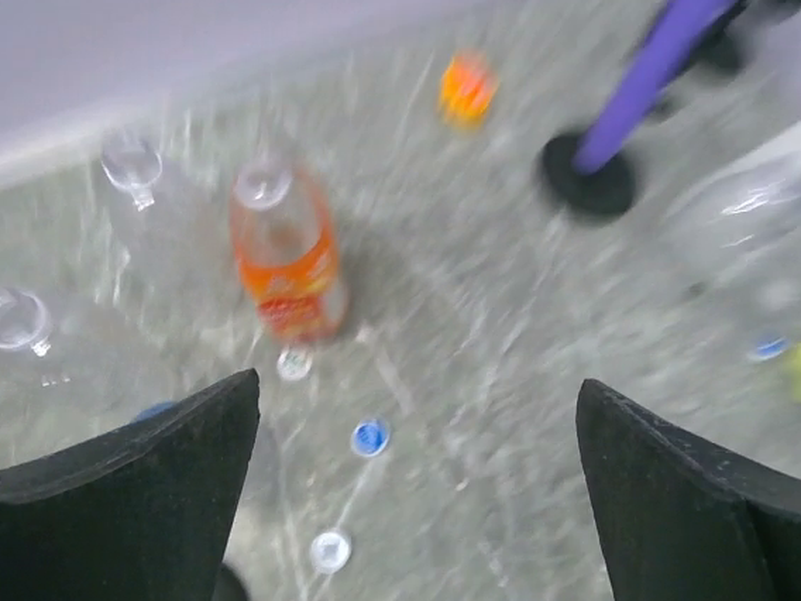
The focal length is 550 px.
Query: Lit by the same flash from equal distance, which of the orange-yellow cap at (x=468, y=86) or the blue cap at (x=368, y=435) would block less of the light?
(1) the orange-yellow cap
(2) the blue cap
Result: 2
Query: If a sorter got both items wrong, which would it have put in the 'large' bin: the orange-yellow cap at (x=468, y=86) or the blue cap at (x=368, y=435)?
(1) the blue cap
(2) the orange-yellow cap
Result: 1
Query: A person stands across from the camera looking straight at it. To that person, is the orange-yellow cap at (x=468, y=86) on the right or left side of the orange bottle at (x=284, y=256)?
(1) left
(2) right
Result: 1
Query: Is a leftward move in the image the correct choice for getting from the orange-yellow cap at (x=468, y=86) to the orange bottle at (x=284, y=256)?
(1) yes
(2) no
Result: 1
